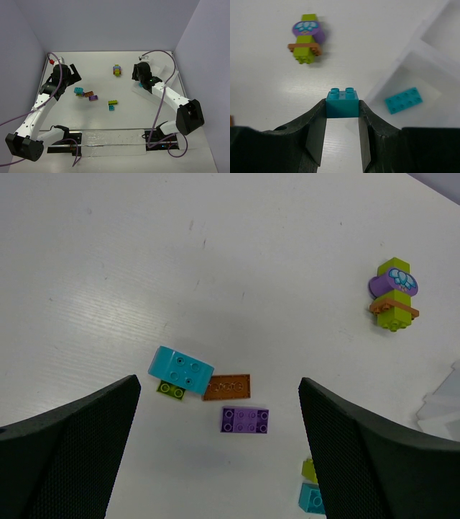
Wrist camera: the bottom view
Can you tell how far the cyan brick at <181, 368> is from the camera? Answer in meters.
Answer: 0.281 meters
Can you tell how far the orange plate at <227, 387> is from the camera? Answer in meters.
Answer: 0.366 meters
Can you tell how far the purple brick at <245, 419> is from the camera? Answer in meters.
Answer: 0.358 meters
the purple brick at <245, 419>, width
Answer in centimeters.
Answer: 3.2 centimeters
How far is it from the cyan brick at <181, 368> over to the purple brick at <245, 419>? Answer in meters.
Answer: 0.125 meters
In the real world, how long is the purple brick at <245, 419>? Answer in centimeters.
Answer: 6.2 centimeters
